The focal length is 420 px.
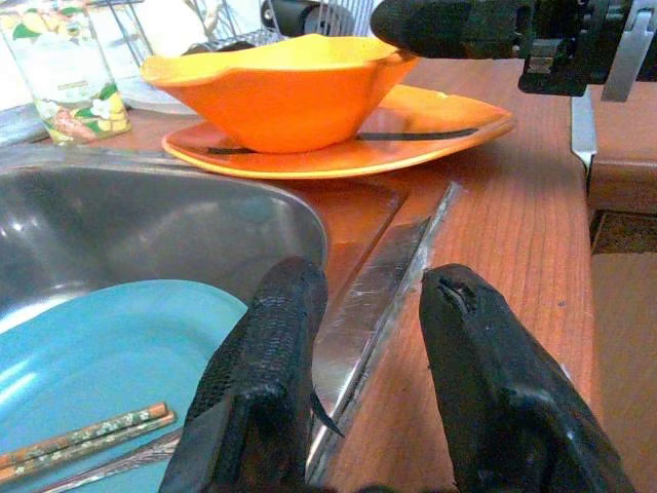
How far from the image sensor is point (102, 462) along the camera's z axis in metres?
0.21

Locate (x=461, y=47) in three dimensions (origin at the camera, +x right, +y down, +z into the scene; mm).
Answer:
(59, -91, 185)

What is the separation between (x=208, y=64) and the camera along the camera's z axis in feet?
1.06

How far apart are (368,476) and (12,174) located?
1.291 feet

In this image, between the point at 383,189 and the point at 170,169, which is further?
the point at 170,169

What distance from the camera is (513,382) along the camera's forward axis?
60 mm

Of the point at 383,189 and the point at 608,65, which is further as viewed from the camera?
the point at 383,189

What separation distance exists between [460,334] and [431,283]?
2.1 centimetres

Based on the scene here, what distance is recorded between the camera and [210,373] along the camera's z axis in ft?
0.21

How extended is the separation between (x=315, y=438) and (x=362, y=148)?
0.20 meters

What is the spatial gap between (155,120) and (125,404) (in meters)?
0.32

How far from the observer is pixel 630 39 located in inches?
6.13

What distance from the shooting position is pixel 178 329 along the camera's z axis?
270mm

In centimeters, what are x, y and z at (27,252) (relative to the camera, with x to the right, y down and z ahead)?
(-27.7, 0.3, 37.4)

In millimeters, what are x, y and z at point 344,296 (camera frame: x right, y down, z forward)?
(5, 19, 162)

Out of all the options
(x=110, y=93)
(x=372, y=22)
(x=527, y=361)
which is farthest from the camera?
(x=110, y=93)

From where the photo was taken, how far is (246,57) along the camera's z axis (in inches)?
13.75

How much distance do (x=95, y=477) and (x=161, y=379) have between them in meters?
0.06

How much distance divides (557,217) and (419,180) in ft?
0.25

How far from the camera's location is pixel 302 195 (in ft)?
0.81

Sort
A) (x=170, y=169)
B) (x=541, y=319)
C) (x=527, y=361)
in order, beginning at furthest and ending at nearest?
1. (x=170, y=169)
2. (x=541, y=319)
3. (x=527, y=361)

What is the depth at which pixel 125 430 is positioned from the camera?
8.60 inches

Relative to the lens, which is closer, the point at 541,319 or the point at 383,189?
the point at 541,319
